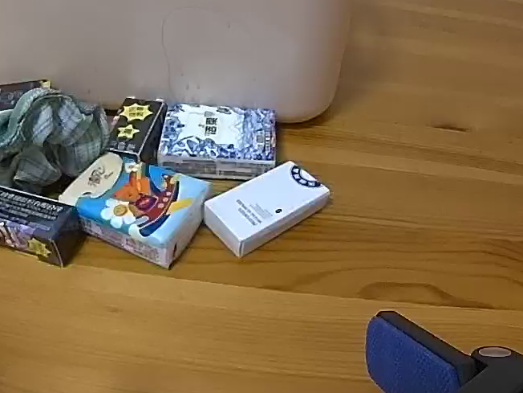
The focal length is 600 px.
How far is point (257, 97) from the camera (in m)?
0.349
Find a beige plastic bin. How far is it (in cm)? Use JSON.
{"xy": [139, 0], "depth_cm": 31.0}
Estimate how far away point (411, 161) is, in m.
0.348
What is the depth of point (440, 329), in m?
0.257
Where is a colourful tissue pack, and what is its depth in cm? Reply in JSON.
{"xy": [143, 213], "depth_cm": 28.7}
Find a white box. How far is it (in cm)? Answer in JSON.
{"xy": [265, 206], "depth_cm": 29.9}
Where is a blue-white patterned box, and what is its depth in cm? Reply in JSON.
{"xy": [217, 137], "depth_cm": 33.2}
